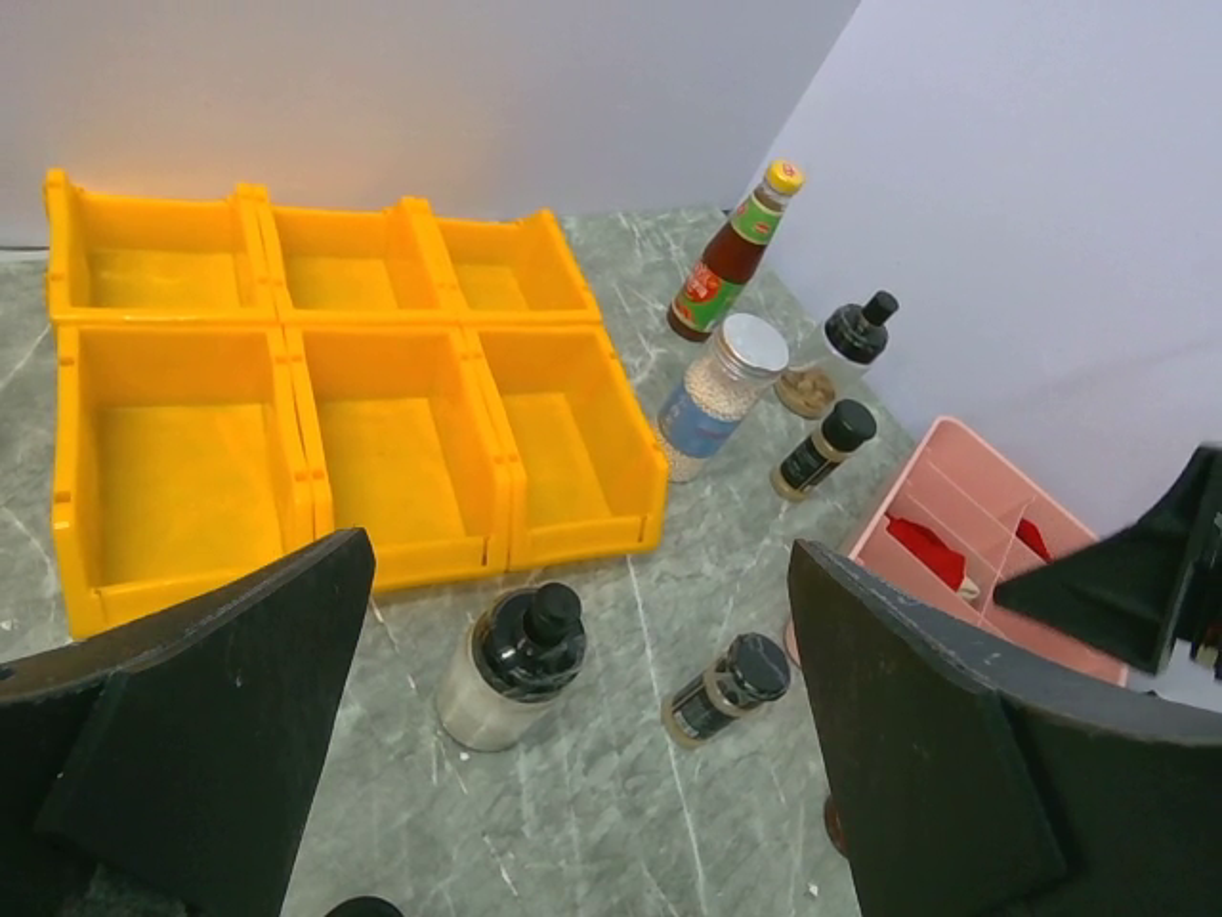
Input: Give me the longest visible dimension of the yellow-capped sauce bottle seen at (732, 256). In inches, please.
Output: Roughly 7.5 inches.
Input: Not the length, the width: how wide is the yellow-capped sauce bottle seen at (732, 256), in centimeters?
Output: Roughly 4.6 centimeters.
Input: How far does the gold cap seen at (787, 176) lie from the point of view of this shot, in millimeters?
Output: Roughly 632 millimeters.
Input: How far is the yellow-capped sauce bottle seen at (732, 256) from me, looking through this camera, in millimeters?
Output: Roughly 686 millimeters.
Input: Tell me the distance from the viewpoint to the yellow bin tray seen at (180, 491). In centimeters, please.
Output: Roughly 47.2 centimeters.
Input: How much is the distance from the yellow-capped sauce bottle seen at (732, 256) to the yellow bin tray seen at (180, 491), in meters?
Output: Roughly 0.488 meters.
